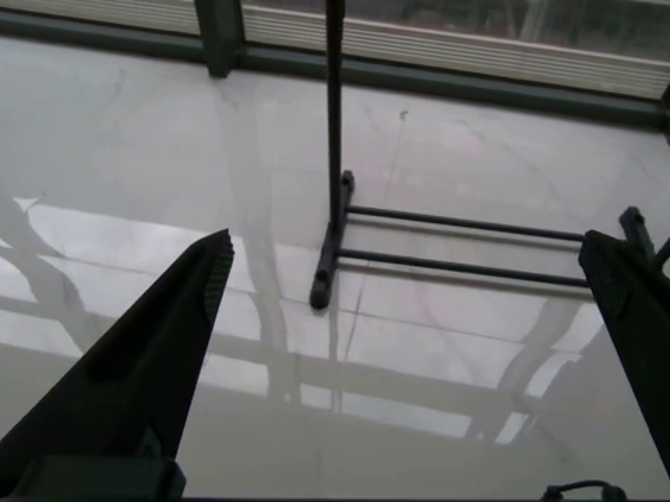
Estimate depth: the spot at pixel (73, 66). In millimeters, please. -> 1534
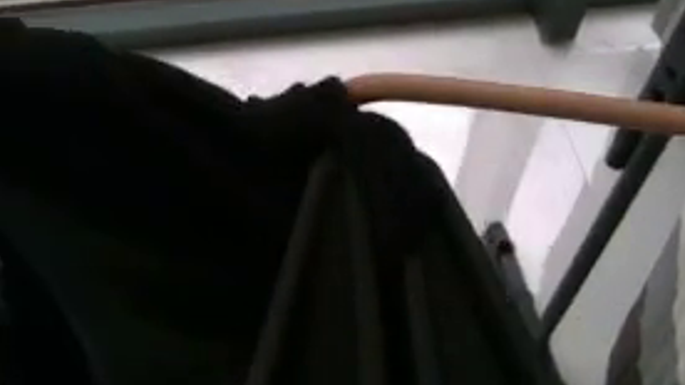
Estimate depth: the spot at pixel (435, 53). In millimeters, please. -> 1496
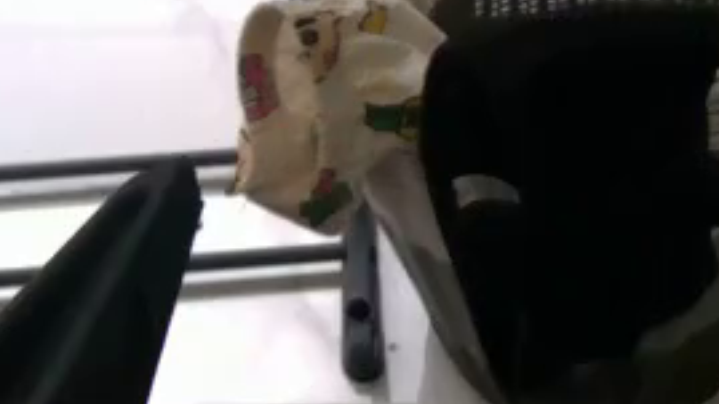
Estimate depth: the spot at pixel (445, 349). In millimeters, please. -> 811
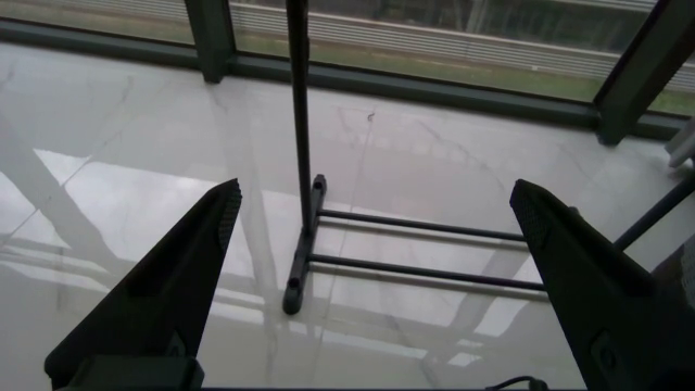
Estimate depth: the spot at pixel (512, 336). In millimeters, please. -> 765
